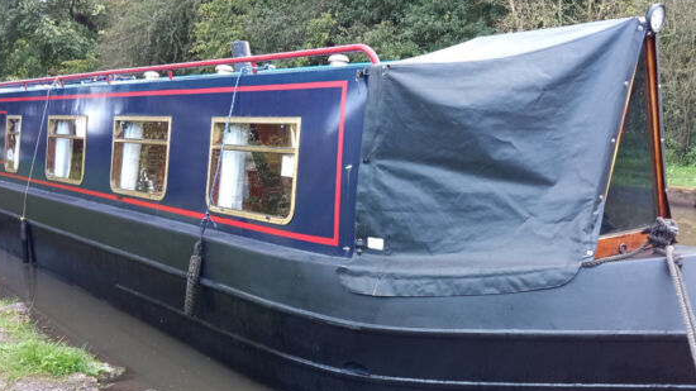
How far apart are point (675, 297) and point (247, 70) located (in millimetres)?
3235

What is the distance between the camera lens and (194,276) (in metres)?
4.75

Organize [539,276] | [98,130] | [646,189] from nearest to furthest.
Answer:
[539,276]
[646,189]
[98,130]

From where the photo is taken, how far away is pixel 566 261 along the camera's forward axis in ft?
10.4

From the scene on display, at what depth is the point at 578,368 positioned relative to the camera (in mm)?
3157

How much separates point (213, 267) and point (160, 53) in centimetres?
1610

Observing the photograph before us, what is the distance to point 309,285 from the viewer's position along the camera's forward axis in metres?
3.95

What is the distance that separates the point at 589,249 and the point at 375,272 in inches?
44.2

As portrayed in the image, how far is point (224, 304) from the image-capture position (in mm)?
4706

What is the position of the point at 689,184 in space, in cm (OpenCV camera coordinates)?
(577, -20, 1109)

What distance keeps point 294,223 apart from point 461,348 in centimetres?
139

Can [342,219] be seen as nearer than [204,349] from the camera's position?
Yes

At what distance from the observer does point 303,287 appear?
13.1 ft

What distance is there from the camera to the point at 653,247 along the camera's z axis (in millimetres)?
3392

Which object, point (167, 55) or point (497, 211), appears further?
point (167, 55)

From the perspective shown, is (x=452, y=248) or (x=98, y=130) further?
(x=98, y=130)

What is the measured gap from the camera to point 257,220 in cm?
455

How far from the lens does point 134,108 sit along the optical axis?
615 cm

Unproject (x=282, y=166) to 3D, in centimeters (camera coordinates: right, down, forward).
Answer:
(-42, -19, 441)

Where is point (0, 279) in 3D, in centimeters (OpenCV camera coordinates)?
(-396, 96, 796)

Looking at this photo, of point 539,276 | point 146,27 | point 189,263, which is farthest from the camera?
point 146,27

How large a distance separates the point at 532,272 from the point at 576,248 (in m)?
0.24

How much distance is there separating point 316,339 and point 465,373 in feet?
3.12
